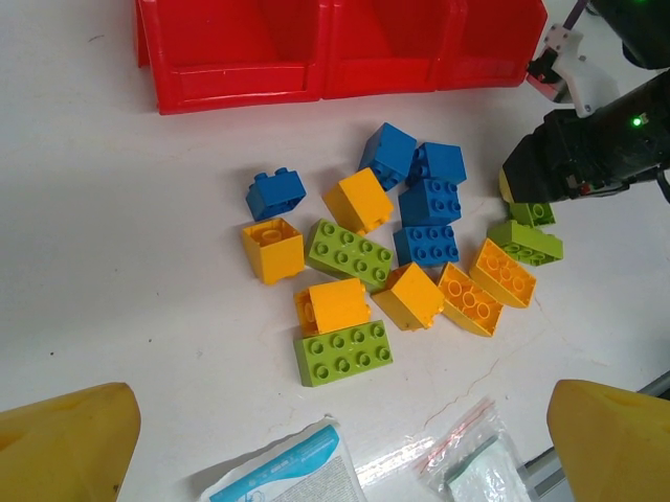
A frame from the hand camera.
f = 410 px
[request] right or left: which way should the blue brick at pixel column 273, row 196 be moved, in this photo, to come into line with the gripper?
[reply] right
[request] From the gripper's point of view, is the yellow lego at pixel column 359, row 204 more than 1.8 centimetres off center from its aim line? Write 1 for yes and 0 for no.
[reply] 1
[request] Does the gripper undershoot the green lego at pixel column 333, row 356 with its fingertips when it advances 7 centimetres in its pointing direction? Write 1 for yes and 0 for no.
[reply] 1
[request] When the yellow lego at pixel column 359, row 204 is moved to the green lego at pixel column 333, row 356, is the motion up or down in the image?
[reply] down
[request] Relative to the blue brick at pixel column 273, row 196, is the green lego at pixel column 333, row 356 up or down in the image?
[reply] down
